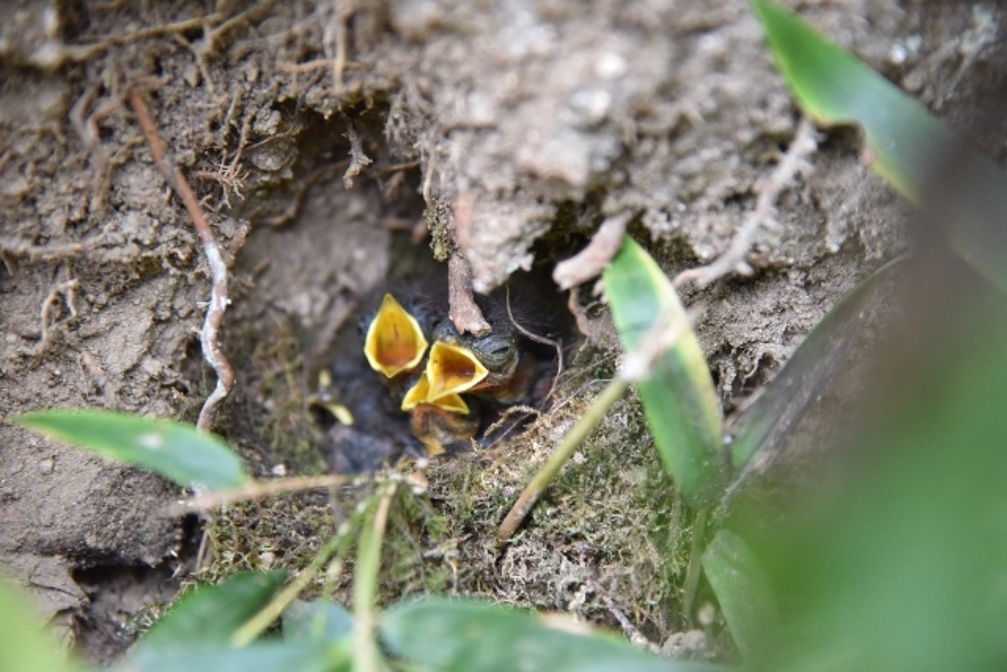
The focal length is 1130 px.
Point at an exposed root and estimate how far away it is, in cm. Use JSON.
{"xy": [211, 258], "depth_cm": 33.8}
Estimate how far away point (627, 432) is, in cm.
33.3
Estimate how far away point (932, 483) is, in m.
0.242
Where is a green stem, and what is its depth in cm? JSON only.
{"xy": [560, 457], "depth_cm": 27.8}
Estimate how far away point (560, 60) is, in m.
0.270
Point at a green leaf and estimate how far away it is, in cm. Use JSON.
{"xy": [671, 376], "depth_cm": 28.4}
